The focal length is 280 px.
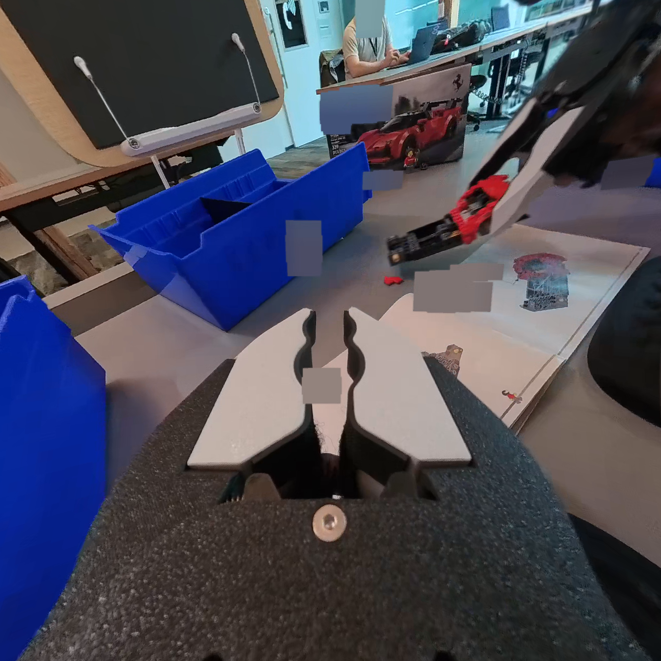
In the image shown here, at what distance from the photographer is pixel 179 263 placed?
0.226 m

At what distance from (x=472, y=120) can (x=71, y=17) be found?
13.695 feet

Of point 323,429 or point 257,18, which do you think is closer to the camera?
point 323,429

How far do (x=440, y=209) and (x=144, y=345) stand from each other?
0.433m

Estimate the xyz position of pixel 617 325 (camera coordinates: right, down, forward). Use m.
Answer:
(0.197, -0.004, 0.191)

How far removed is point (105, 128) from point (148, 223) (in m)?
0.124

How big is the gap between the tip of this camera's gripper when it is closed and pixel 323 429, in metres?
0.093

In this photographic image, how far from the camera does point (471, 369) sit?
198 millimetres

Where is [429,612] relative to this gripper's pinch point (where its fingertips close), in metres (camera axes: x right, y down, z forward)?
(0.015, 0.050, -0.104)

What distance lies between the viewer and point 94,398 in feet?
0.747

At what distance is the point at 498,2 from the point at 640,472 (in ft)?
20.617

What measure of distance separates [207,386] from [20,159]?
211.48 inches

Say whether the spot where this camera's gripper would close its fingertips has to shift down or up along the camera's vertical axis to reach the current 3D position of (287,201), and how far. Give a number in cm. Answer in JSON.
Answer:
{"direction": "up", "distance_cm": 12.4}

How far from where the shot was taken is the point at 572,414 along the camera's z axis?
170mm

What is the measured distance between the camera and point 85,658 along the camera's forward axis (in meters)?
0.037

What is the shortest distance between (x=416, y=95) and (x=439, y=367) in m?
0.607

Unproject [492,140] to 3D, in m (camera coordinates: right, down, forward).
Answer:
(0.358, -0.419, 0.612)

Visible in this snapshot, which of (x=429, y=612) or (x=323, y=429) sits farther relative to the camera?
(x=323, y=429)

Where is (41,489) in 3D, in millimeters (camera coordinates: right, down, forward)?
(-143, 79, 137)

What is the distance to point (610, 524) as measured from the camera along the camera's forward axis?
0.430ft

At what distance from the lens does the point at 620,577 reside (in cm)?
10.8

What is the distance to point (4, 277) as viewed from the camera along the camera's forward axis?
106.8 centimetres

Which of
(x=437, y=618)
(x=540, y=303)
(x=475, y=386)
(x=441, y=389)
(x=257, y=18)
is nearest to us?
(x=437, y=618)

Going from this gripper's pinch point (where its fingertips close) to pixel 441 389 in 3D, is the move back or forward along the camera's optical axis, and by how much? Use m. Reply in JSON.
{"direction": "back", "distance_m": 0.063}

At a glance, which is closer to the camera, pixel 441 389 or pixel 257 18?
pixel 441 389

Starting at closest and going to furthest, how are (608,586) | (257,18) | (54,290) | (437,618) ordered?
1. (437,618)
2. (608,586)
3. (257,18)
4. (54,290)

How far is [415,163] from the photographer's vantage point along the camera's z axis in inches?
21.49
